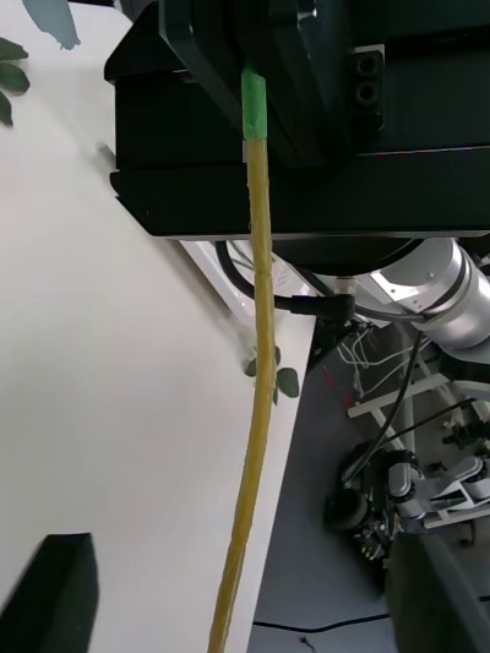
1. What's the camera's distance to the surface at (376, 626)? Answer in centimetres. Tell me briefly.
The depth of the surface at (376, 626) is 219.2 centimetres.
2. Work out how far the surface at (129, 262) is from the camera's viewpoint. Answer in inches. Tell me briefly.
The z-distance from the camera to the surface at (129, 262) is 23.4 inches.
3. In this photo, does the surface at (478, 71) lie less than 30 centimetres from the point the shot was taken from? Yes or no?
Yes.
